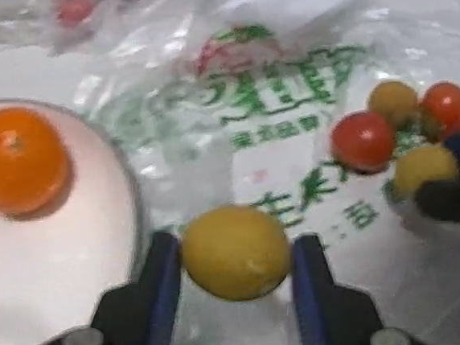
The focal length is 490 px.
**Question:** Suppose scene points in front of the lens get negative z values. Which object's z is the maximum of the two, the tomato at x=362, y=139 or the yellow-green round fruit at x=232, y=248?
(1) the yellow-green round fruit (2) the tomato
**Answer:** (1) the yellow-green round fruit

**Question:** If the gripper always grabs whichever remaining object is closest to the camera, would it grab the yellow-green round fruit at x=232, y=248 later than the tomato at x=362, y=139?
(1) no (2) yes
**Answer:** (1) no

**Question:** To move the tomato at x=362, y=139 farther from the middle of the picture, which way would it have to go, right or left?
(1) right (2) left
**Answer:** (1) right

**Question:** To hide the tomato at x=362, y=139, which half of the photo should you cover, the left or right?
(1) left (2) right
**Answer:** (2) right

